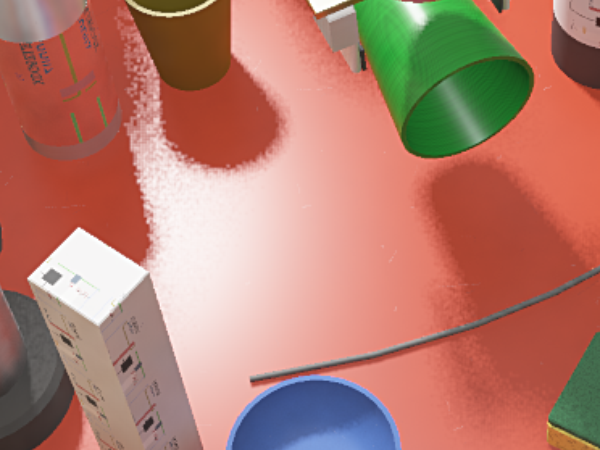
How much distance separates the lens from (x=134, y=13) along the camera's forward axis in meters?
0.955

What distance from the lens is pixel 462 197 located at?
37.22 inches

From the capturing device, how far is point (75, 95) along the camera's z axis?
0.943m

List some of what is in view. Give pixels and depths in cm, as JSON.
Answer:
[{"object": "bottle", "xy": [42, 33], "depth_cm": 89.2}]

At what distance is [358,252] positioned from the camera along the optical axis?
929 millimetres

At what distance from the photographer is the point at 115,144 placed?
0.993 meters

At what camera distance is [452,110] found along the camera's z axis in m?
0.897
